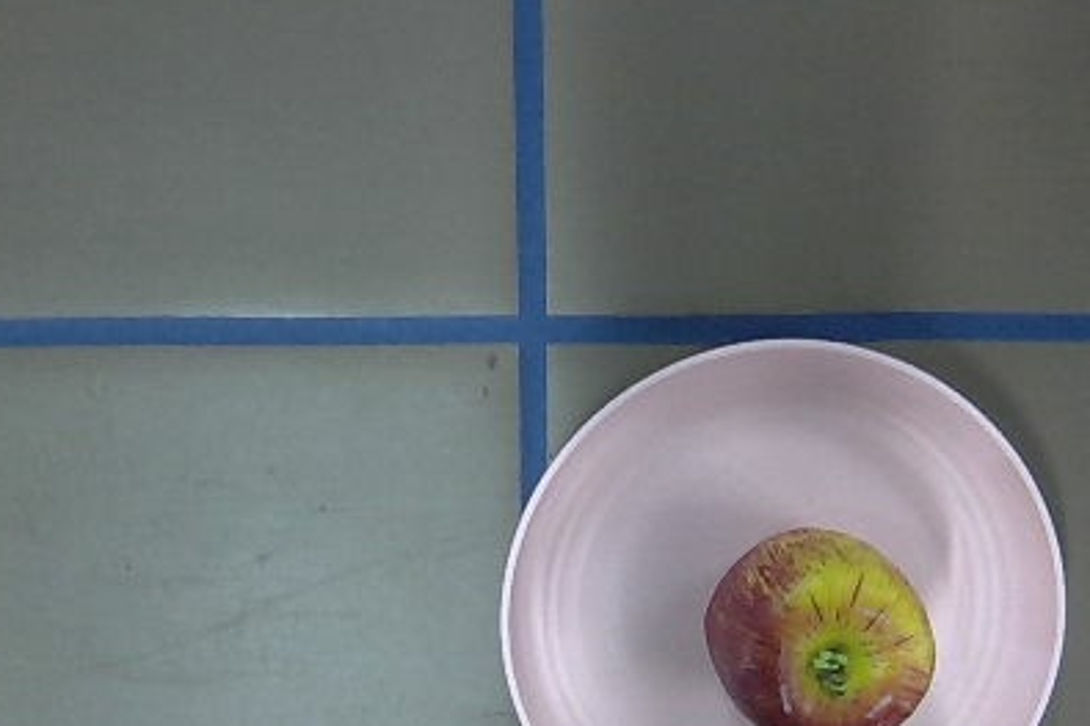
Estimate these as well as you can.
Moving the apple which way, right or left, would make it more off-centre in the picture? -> right
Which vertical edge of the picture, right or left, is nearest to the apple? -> right
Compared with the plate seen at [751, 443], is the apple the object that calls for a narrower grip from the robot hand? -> yes
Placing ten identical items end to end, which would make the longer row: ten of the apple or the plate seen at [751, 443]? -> the plate
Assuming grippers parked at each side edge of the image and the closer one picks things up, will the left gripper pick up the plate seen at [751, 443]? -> no
